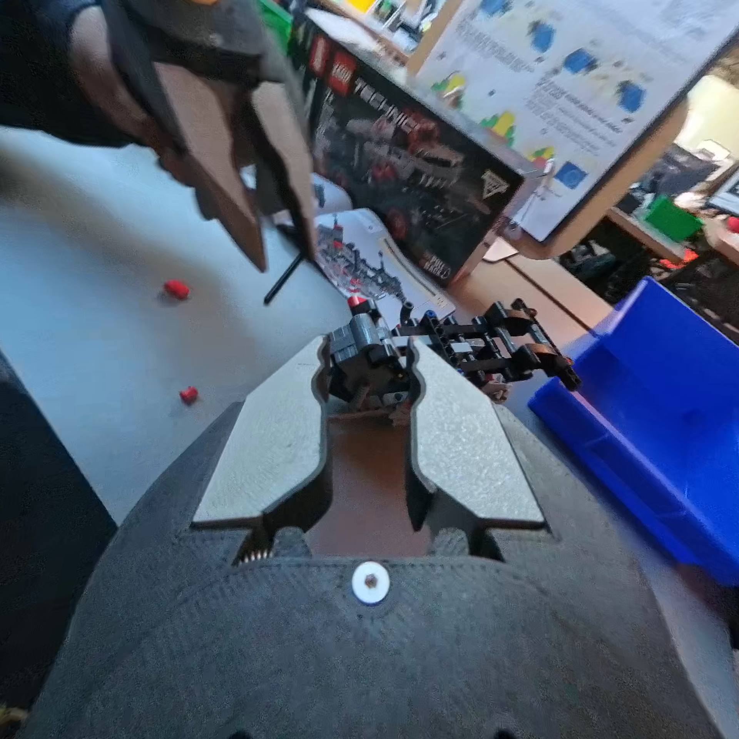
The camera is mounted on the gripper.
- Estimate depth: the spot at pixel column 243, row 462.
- Approx. 7.5 centimeters
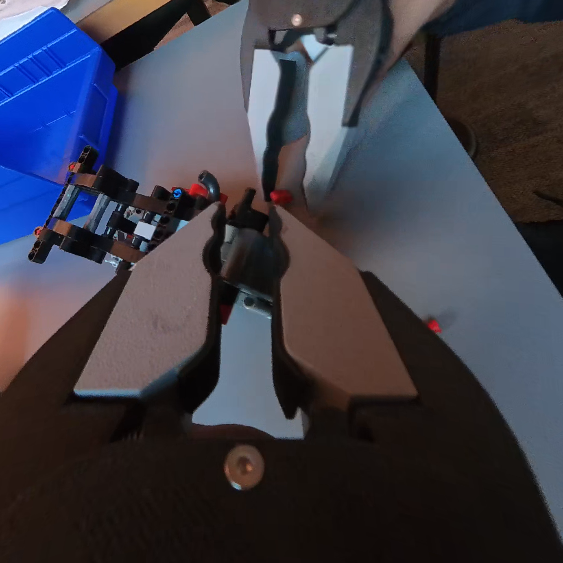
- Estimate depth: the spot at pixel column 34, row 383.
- Approx. 6.4 centimeters
